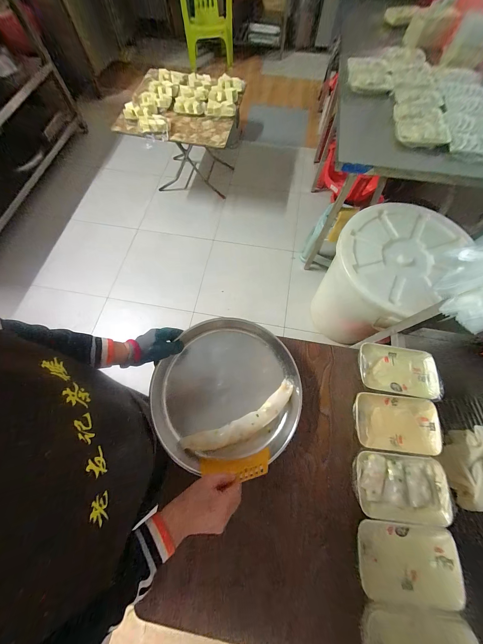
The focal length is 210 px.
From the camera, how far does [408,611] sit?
389mm

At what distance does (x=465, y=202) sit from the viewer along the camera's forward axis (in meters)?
0.872

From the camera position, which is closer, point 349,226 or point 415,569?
point 415,569

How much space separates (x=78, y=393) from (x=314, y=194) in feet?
6.594

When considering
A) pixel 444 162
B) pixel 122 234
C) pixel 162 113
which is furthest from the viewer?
pixel 122 234

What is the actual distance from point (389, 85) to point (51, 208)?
1469 millimetres

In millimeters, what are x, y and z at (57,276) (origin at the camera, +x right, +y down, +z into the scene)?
(-1320, -324, 1527)

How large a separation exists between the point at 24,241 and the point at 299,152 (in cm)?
200.0

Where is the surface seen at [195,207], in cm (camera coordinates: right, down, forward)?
(-36.1, -90.1, 167.5)

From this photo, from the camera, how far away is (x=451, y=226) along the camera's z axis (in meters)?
0.858

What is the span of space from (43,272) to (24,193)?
3.233 feet

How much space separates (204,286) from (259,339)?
1111 mm

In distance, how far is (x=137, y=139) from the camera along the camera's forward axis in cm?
134.7

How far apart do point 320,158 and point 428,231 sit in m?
1.146

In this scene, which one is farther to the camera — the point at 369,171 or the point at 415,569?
the point at 369,171

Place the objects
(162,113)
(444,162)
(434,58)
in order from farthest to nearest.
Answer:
(162,113), (434,58), (444,162)

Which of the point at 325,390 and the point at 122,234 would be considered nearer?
the point at 325,390

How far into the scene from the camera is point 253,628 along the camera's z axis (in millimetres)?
396

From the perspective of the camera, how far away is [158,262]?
154.3cm

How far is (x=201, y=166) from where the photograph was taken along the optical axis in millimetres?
1864

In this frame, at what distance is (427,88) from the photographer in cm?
91.8

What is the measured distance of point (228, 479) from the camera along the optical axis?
16.10 inches

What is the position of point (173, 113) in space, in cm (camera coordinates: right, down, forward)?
(-42.1, -128.2, 131.2)
